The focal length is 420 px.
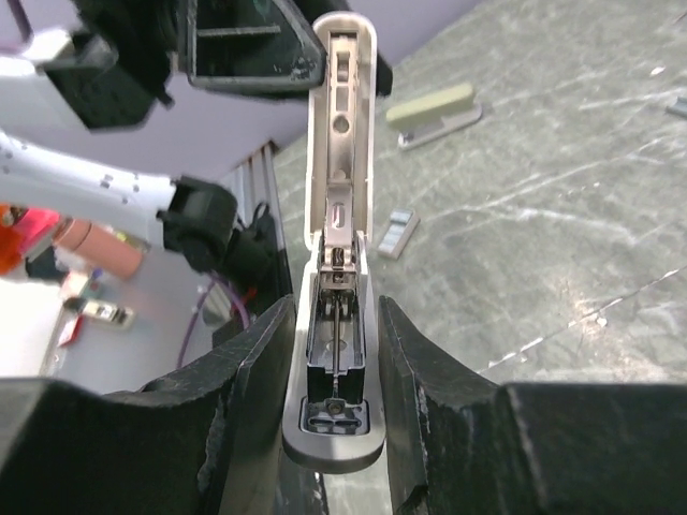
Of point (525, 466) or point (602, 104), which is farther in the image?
point (602, 104)

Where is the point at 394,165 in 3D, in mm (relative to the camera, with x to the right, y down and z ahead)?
(54, -112, 531)

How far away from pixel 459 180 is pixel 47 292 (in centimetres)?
133.6

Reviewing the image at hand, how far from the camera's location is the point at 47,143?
2.250 feet

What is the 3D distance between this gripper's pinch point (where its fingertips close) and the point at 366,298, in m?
0.01

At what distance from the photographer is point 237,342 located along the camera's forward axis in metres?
0.10

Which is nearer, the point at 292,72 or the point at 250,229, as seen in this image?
the point at 292,72

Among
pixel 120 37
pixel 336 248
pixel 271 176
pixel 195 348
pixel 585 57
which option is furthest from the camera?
pixel 271 176

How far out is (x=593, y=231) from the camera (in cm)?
34.1

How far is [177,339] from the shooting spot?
0.59 m

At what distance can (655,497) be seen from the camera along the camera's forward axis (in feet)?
0.09

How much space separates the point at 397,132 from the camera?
1.852 ft

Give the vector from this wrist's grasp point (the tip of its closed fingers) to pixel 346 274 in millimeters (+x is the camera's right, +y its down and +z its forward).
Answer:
(3, -11, 8)

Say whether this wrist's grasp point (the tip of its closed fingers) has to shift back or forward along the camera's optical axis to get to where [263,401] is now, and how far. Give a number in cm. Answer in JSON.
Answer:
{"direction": "back", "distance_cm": 5.2}

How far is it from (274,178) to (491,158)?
0.36 m

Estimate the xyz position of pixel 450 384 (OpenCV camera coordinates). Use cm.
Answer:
(1.7, 2.3, 7.4)

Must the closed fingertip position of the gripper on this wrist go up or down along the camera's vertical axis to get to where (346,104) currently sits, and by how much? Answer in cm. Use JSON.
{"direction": "up", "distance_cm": 8.3}

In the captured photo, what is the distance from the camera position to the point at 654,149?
349mm

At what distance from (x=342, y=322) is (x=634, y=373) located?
23.2cm

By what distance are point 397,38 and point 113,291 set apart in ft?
2.23

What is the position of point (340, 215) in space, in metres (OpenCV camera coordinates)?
(-0.004, -0.016, 0.173)

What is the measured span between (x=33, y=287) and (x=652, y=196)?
1533 mm

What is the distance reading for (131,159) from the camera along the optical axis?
73.2 cm

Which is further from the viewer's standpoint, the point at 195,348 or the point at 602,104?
the point at 195,348

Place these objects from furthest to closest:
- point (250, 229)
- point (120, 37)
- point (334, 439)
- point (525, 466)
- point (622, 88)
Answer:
point (250, 229) → point (622, 88) → point (120, 37) → point (334, 439) → point (525, 466)

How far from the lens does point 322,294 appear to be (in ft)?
0.51
